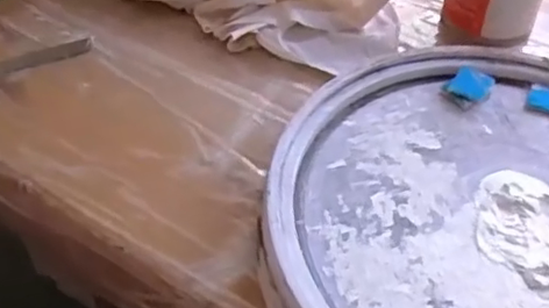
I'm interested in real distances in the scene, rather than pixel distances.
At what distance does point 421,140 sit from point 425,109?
0.099ft

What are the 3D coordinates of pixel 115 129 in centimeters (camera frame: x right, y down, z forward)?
(-11.0, -1.7, 47.5)

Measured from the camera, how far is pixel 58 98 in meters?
0.495

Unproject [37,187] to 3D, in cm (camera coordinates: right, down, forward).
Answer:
(-14.9, 2.1, 43.5)

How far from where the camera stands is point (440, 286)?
372mm

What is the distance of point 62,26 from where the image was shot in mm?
561

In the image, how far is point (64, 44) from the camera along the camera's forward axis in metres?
0.539

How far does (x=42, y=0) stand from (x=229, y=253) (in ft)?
1.027

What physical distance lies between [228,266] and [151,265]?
0.044m

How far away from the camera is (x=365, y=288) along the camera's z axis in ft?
1.208

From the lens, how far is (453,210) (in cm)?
40.8

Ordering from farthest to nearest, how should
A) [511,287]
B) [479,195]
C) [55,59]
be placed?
[55,59] → [479,195] → [511,287]

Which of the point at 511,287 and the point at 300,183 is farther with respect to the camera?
the point at 300,183

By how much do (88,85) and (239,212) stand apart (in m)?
0.165

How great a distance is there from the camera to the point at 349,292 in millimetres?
367

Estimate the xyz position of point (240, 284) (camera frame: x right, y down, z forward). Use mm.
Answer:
(-19, 74, 392)

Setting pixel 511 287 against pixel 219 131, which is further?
pixel 219 131

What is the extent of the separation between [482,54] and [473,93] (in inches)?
1.69

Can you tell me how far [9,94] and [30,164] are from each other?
2.99 inches

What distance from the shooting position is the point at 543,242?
0.394 metres

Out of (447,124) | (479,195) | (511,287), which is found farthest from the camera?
(447,124)

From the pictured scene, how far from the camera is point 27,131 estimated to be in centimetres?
47.1

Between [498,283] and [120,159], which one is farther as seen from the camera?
[120,159]
